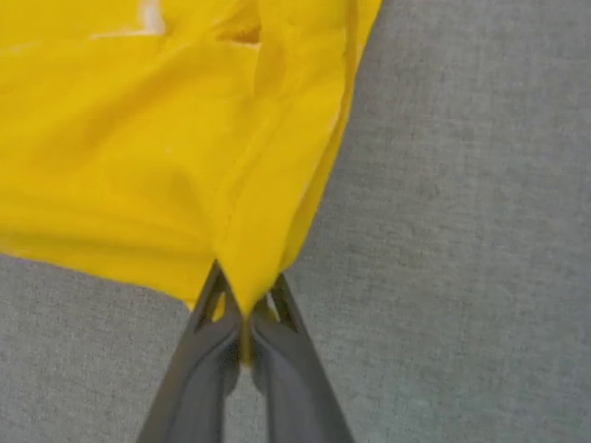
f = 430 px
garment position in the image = 36,53
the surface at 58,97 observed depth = 16 cm
